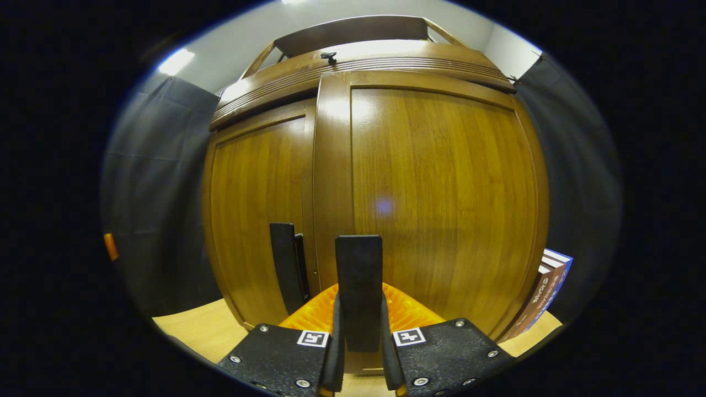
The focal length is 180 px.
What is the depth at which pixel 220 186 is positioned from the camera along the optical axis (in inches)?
9.87

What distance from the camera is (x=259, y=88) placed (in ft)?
0.739

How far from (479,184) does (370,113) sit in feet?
0.510

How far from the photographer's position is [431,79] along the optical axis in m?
0.164

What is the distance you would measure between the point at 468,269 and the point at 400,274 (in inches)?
3.43

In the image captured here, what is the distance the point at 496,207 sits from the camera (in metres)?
0.162

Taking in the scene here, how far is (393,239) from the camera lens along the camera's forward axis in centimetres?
17.4

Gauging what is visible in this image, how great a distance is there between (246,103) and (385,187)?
30.1 cm

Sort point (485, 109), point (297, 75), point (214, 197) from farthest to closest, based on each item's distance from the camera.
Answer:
point (214, 197), point (297, 75), point (485, 109)

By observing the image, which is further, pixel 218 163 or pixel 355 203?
pixel 218 163

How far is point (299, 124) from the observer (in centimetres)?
21.3

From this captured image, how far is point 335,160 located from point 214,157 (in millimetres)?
276

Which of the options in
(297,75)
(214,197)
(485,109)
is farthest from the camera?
(214,197)

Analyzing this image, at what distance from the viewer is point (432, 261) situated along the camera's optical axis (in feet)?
0.559

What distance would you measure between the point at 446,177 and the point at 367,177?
0.283 ft

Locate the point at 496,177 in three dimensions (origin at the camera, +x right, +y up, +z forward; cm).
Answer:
(17.3, 3.5, 16.2)

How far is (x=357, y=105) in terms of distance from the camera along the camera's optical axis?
0.176 metres

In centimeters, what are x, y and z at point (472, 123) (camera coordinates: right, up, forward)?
(14.9, 11.4, 16.4)

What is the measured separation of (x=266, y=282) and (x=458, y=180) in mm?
317

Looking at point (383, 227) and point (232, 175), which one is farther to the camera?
point (232, 175)

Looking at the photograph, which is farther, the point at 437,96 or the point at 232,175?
the point at 232,175

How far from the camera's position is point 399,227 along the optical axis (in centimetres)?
17.4

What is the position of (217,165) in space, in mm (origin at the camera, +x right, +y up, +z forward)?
(-262, 82, 253)
